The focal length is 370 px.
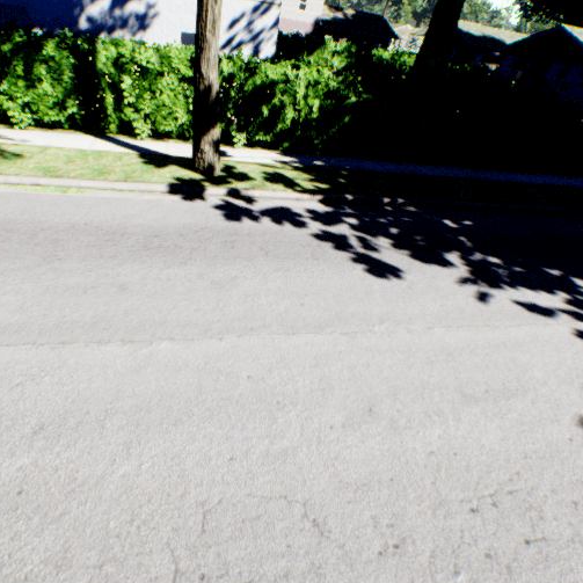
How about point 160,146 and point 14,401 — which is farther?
point 160,146

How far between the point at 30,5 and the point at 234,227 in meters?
9.69

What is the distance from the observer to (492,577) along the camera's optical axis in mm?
2915

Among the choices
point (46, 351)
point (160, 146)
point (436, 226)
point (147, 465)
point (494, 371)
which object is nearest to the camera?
point (147, 465)

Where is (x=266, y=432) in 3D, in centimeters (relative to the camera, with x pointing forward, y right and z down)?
(352, -25, 135)

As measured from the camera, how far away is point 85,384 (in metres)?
3.55

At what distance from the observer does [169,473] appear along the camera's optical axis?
303cm

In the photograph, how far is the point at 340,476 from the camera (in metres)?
3.31

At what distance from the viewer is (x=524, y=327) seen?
228 inches

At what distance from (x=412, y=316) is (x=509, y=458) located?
2.16 m

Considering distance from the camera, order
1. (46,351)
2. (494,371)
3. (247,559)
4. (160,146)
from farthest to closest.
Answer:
(160,146) > (494,371) > (46,351) > (247,559)

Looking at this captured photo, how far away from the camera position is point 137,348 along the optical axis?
4.05m

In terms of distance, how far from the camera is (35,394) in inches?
132

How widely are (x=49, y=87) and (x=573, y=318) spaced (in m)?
11.8

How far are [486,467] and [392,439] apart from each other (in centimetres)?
91

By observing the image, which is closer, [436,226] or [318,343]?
[318,343]

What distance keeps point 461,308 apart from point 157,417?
186 inches

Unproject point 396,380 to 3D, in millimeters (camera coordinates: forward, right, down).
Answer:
(4401, 1213, 1039)

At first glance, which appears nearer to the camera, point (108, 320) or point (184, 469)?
point (184, 469)

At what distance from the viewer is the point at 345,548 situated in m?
2.86

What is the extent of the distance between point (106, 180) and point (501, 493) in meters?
7.95

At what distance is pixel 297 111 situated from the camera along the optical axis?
1056cm

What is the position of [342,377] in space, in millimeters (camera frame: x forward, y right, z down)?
(4284, 569, 982)
